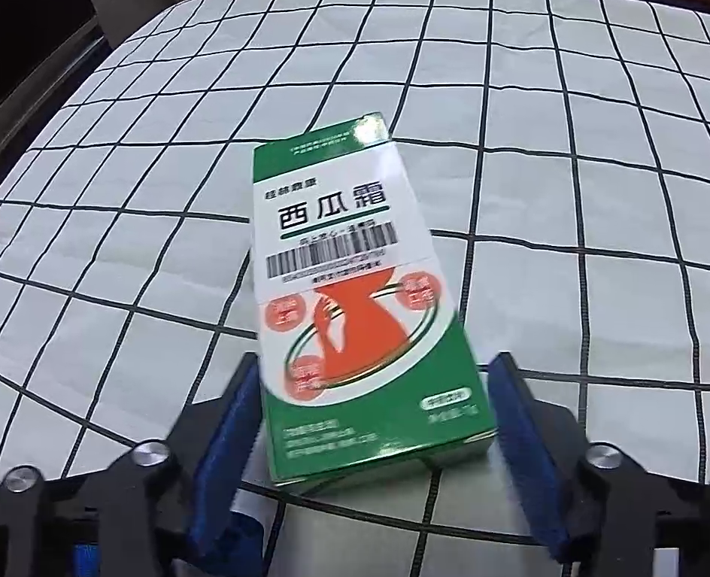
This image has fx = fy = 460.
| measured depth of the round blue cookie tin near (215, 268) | Not visible |
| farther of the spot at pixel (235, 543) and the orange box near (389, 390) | Not visible |
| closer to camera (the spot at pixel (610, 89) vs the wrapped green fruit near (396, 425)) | Wrapped green fruit not visible |
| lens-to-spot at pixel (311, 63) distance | 9 in |
